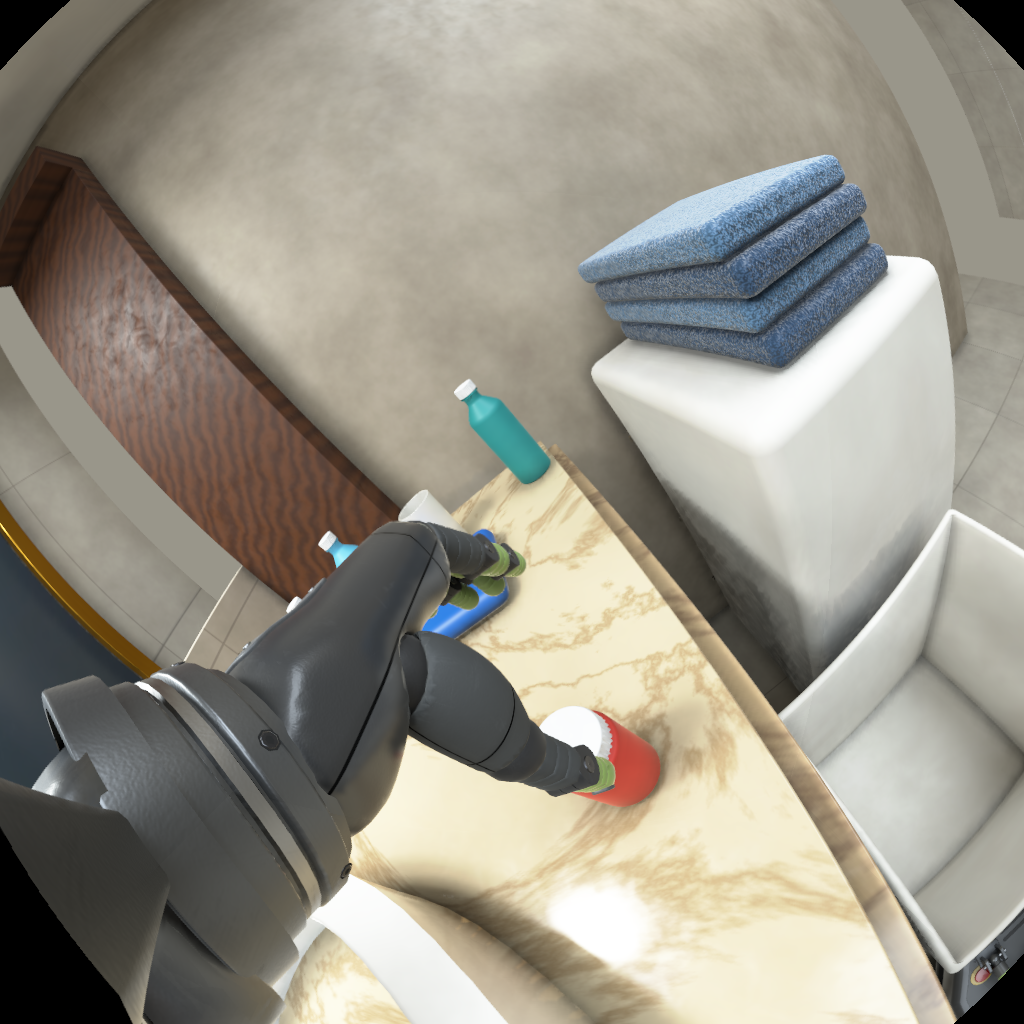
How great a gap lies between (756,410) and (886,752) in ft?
3.162

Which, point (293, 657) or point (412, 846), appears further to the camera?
point (412, 846)

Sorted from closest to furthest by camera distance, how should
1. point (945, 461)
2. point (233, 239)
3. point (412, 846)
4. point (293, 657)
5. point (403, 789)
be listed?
point (293, 657)
point (412, 846)
point (403, 789)
point (945, 461)
point (233, 239)

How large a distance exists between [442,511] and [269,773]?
0.631 meters

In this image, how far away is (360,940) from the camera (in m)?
0.154

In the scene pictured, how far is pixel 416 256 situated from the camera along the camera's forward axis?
657 mm

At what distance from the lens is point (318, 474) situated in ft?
2.409

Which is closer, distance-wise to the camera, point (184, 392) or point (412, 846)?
point (412, 846)

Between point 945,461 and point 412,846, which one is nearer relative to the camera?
point 412,846

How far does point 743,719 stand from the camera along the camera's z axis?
22.6 centimetres

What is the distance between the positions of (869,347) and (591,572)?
0.426 m

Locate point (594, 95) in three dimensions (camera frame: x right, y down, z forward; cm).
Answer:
(17.5, -88.4, 52.7)

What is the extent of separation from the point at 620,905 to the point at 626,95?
4.057 feet

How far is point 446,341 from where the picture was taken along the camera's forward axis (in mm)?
743

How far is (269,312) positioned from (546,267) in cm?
56.2

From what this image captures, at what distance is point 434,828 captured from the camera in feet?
1.023

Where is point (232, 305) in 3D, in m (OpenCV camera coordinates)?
(-0.569, -0.420, 0.618)

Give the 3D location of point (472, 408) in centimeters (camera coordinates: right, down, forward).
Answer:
(-6.3, -16.4, 63.0)

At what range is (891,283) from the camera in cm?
30.2

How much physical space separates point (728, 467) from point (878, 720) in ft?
2.919

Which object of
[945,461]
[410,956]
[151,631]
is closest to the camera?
[410,956]

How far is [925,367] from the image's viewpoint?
32.8 cm

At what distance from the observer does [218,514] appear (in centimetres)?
72.6
